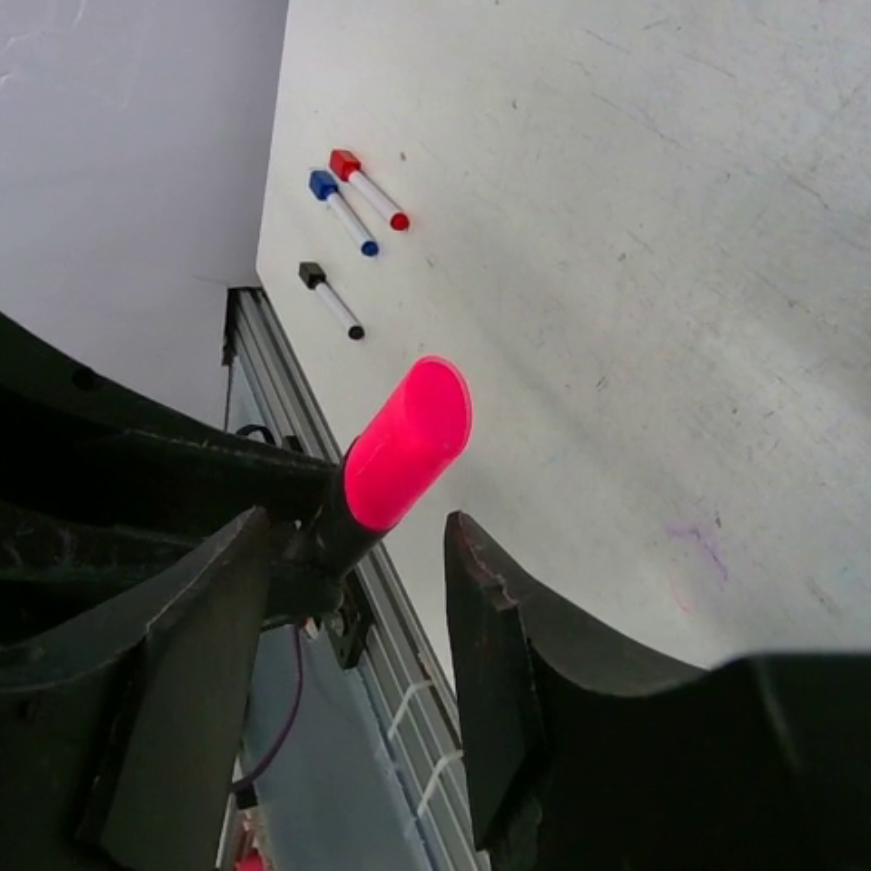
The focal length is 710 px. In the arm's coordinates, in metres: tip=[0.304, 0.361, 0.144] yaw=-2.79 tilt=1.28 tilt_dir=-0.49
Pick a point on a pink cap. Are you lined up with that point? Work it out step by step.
Pink cap: pixel (420, 430)
Spot straight below the gripper: (769, 492)
Error right in the image ~ 0.013 m (measured parallel to the ground, though from here the point appears left of the landing spot)
Error up in the image ~ 0.020 m
Image right, in the arm's axes = (cos(yaw), sin(yaw)) = (cos(-2.79), sin(-2.79)) = (-0.939, -0.344)
Image up, in the arm's axes = (-sin(yaw), cos(yaw)) = (0.344, -0.939)
Move = error right * image right + error up * image up = 0.013 * (-0.939, -0.344) + 0.020 * (0.344, -0.939) = (-0.005, -0.023) m
New position = tip + move = (0.304, 0.361) + (-0.005, -0.023) = (0.299, 0.338) m
Distance to move = sqrt((-0.005)**2 + (-0.023)**2) = 0.024 m
Lined up (within 0.02 m)? 0.024 >= 0.02, so no
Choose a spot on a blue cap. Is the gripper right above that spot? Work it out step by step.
Blue cap: pixel (323, 185)
Spot straight below the gripper: (769, 492)
Error right in the image ~ -0.327 m
Error up in the image ~ 0.159 m
Image right, in the arm's axes = (cos(yaw), sin(yaw)) = (cos(-2.79), sin(-2.79)) = (-0.939, -0.344)
Image up, in the arm's axes = (-sin(yaw), cos(yaw)) = (0.344, -0.939)
Move = error right * image right + error up * image up = -0.327 * (-0.939, -0.344) + 0.159 * (0.344, -0.939) = (0.362, -0.037) m
New position = tip + move = (0.304, 0.361) + (0.362, -0.037) = (0.666, 0.324) m
Distance to move = sqrt(0.362**2 + (-0.037)**2) = 0.364 m
Lined up (within 0.02 m)? 0.364 >= 0.02, so no
